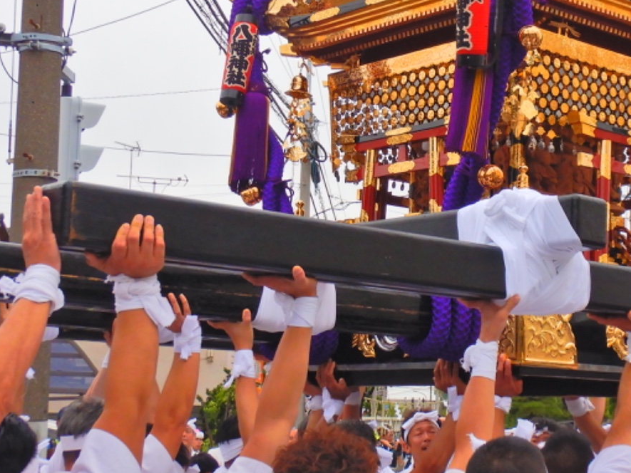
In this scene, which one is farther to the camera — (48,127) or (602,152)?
(48,127)

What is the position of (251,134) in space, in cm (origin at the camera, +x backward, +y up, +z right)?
(-507, 45, -28)

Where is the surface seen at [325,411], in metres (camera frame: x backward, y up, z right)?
(-4.87, -0.73, 0.05)

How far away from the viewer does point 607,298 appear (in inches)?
118

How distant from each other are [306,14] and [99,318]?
187 centimetres

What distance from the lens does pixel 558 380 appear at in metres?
4.39

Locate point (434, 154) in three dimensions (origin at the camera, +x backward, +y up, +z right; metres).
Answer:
(-4.78, 0.34, 0.49)

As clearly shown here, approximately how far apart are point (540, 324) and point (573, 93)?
110 cm

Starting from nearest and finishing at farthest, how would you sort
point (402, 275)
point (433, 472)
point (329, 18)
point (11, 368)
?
point (11, 368)
point (402, 275)
point (433, 472)
point (329, 18)

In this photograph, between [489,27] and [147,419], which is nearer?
[147,419]

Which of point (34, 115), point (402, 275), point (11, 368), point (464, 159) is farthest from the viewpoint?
point (34, 115)

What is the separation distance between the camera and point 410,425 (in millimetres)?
4653

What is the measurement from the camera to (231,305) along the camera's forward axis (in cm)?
364

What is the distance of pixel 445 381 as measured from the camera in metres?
3.94

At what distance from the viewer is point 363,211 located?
547 cm

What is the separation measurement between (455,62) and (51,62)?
2.74 m

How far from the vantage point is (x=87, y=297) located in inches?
137

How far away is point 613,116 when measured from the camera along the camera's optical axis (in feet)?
15.8

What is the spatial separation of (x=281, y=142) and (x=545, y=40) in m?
1.53

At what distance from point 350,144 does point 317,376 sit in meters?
1.10

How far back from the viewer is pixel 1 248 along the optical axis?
295cm

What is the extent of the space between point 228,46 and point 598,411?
2.24 metres
